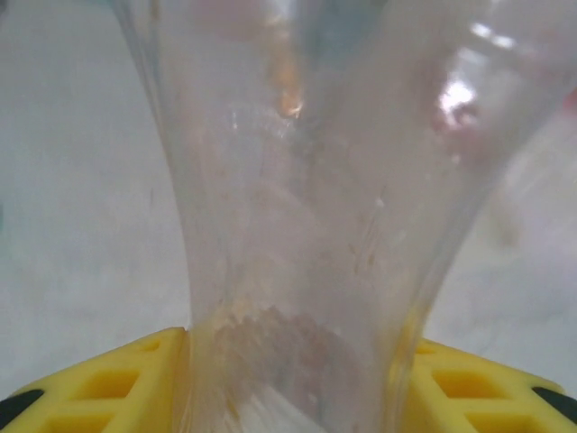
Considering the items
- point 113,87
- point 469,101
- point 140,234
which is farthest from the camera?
point 469,101

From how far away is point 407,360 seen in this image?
0.244 feet

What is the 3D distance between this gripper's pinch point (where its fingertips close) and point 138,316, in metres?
0.311

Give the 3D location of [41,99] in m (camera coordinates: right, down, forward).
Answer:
(-0.277, -0.136, 0.402)

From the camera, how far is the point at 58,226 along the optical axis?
1.201ft

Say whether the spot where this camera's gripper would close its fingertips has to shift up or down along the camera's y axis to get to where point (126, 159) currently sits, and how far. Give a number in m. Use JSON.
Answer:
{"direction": "up", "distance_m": 0.102}

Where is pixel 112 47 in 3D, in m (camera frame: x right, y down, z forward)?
(-0.216, -0.215, 0.443)

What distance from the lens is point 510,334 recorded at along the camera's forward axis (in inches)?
17.84

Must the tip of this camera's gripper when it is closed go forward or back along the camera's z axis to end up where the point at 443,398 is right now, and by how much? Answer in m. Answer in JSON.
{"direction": "back", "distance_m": 0.029}

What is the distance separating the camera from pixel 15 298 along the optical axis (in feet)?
1.110

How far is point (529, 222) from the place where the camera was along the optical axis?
518 mm

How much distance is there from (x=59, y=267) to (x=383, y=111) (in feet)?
1.383

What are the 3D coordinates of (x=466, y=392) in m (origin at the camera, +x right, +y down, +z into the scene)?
(0.036, 0.034, 0.068)

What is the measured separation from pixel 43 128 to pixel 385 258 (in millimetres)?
421

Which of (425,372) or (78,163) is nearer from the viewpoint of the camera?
(425,372)

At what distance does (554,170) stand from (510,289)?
23.2 centimetres

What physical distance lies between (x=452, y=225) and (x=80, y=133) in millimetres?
479

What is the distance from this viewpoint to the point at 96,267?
36.3 centimetres

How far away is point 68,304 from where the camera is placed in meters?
0.347

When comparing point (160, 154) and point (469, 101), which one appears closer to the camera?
point (160, 154)

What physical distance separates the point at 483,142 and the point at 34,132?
0.590 metres

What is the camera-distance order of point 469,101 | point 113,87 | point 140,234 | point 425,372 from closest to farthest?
1. point 425,372
2. point 140,234
3. point 113,87
4. point 469,101

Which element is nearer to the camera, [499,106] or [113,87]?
[113,87]

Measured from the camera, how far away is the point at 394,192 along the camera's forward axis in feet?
1.482

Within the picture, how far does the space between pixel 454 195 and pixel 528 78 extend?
236mm

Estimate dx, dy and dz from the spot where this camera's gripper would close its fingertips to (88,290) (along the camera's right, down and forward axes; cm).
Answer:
(-19.7, 3.8, 26.2)

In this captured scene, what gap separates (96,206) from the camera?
382mm
